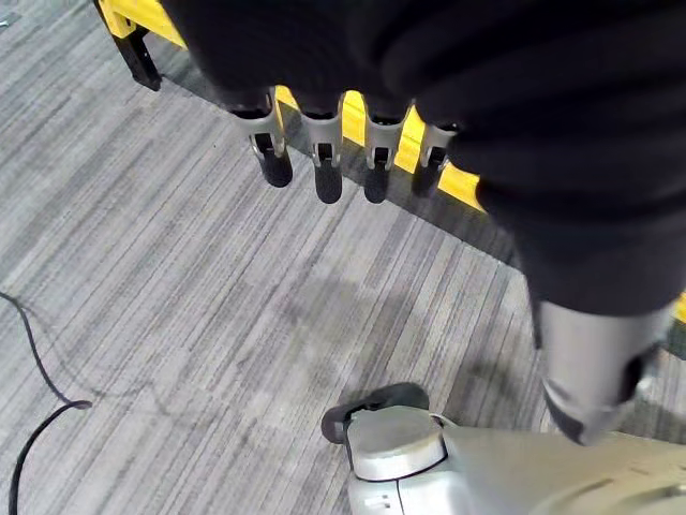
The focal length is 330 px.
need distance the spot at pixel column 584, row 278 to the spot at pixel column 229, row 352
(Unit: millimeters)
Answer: 586
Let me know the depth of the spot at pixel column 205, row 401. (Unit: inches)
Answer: 21.9
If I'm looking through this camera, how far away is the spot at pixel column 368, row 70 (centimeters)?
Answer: 6.6
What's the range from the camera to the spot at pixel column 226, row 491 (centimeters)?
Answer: 52.7
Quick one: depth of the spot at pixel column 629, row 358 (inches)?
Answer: 2.8
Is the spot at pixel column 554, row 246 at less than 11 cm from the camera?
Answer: yes
